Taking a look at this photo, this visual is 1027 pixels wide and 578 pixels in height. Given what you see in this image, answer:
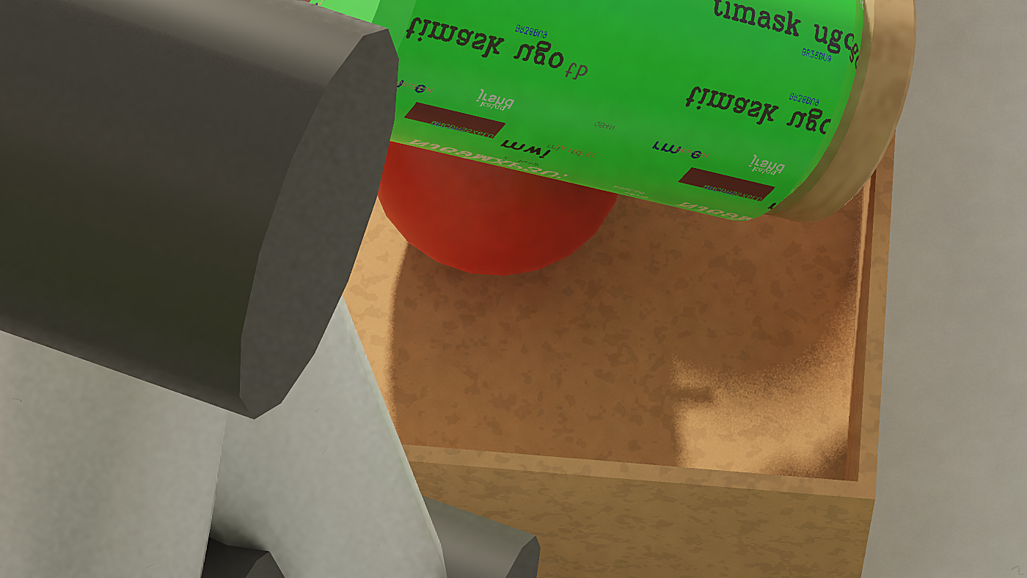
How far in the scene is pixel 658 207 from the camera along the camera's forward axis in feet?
3.25

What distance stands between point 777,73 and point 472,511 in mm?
131

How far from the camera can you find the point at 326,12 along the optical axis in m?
0.48

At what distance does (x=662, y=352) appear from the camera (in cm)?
96.9

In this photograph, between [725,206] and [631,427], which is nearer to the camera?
[725,206]

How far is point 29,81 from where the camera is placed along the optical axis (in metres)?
0.46

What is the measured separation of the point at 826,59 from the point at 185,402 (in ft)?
1.26

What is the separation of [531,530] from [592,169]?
0.309 feet

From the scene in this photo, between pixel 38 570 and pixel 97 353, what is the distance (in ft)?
0.27

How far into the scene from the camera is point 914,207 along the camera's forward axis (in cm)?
99.2

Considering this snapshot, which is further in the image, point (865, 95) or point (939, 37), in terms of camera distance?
point (939, 37)

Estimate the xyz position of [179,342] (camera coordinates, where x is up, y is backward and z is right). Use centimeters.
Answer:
(-0.7, -46.3, -4.2)

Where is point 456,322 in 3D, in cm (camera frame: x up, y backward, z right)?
(-0.9, -97.4, -1.5)

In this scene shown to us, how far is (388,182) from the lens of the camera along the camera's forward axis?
940 millimetres

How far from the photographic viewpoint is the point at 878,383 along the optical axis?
2.901 ft

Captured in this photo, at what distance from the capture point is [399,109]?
84.8cm

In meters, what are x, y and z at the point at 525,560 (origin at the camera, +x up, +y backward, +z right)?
(-0.054, -0.733, 0.002)

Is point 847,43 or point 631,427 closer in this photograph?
point 847,43

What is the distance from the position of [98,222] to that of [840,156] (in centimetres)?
44.5

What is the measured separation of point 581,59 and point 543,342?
14.1 cm

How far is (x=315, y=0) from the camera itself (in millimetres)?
872
